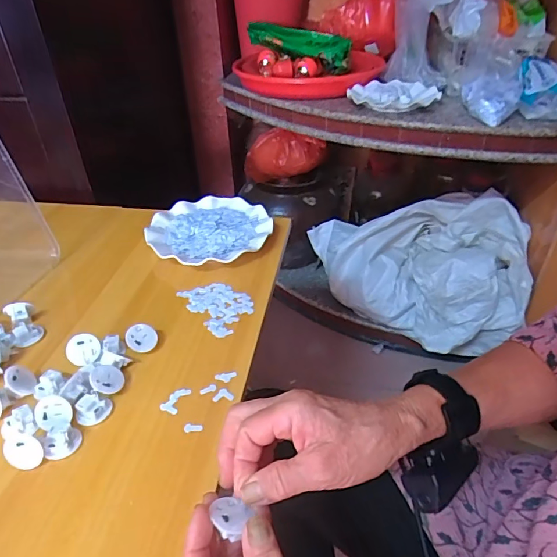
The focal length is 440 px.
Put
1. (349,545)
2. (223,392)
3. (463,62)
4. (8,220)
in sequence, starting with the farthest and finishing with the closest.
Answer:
(463,62) → (8,220) → (349,545) → (223,392)

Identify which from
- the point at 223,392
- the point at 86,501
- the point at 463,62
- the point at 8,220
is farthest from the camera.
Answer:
the point at 463,62

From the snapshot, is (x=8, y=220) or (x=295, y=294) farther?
(x=295, y=294)

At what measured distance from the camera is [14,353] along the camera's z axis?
484 mm

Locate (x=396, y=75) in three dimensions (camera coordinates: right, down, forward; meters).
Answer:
(0.266, -0.458, 0.995)

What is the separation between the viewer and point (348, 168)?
4.537 feet

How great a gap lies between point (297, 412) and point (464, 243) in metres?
0.868

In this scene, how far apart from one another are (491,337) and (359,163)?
0.634 metres

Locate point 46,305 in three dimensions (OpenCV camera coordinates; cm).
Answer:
(-29.1, 3.4, 55.4)

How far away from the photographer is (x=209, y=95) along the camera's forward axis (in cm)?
118.4

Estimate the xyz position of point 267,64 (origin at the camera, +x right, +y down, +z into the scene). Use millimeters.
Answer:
(-27, -509, 1050)

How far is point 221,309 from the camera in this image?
0.541 meters

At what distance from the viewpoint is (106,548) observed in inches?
12.93

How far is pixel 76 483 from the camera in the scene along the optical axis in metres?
0.370

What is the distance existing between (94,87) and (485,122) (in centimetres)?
89.9

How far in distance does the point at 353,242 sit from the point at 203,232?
1.760ft

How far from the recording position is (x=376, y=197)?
4.516ft

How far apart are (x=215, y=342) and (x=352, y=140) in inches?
22.75

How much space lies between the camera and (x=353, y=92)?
2.963ft

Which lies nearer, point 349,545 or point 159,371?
point 159,371

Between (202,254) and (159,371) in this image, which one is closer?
(159,371)

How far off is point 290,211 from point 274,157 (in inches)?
5.94

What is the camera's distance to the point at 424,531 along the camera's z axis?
42.0cm
